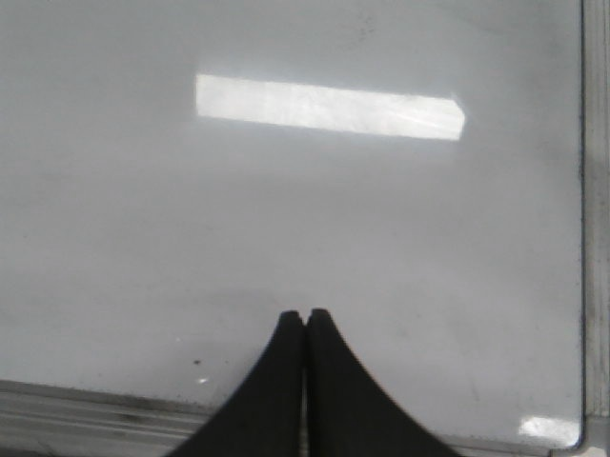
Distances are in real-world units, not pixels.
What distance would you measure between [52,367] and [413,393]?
0.456 ft

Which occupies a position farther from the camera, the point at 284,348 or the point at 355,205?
the point at 355,205

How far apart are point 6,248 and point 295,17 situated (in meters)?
0.148

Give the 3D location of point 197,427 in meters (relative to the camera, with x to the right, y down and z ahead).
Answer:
(-0.043, 0.081, 0.183)

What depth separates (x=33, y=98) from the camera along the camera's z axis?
0.617 feet

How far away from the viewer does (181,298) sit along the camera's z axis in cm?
18.3

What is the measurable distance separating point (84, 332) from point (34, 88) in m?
0.099

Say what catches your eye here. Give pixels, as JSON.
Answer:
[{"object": "board", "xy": [285, 219]}]

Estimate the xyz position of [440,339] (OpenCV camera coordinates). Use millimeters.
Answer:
(53, 49, 188)

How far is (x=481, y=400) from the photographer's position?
0.188 meters

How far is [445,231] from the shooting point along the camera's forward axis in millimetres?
189

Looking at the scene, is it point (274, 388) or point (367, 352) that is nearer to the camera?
point (274, 388)

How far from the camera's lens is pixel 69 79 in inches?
7.51

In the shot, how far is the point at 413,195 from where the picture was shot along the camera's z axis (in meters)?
0.191

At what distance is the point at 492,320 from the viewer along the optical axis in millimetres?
188

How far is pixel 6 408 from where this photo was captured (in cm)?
17.6

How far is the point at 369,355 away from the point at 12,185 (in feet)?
0.506

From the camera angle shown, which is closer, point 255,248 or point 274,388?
point 274,388
